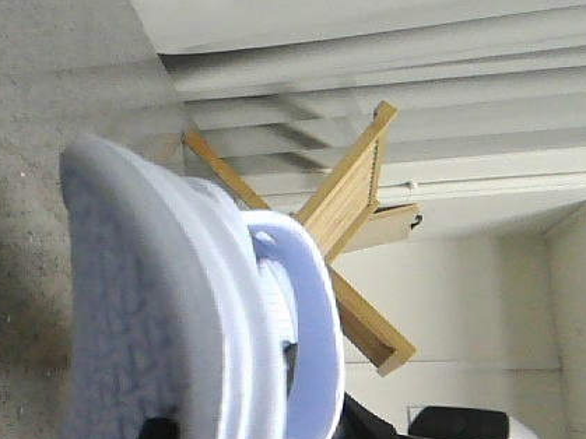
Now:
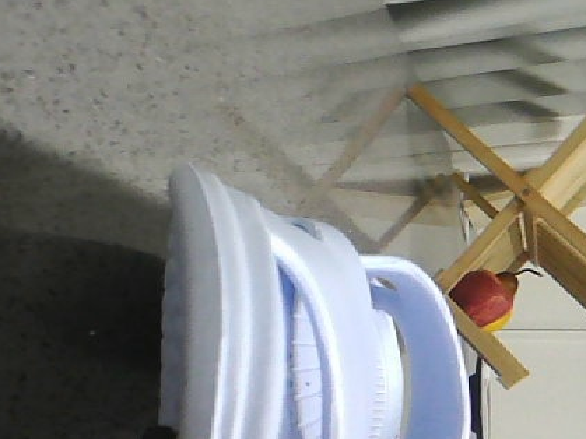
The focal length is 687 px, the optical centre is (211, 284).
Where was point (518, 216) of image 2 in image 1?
hidden
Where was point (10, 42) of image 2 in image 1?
out of view
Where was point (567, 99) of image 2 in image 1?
[329, 154]
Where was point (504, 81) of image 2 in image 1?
[274, 134]
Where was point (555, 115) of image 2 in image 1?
[321, 167]
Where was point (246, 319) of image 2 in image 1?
moved
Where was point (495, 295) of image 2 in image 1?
hidden
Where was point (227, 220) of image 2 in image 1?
moved
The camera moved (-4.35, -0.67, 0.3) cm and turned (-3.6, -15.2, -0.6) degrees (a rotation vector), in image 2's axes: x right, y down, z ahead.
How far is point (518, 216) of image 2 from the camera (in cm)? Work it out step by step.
Match in image 1: hidden, so can't triangulate
Depth by eye ≈ 83.3 cm
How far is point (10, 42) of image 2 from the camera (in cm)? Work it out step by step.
Match in image 1: out of view, so can't triangulate
Depth by eye ≈ 20.5 cm
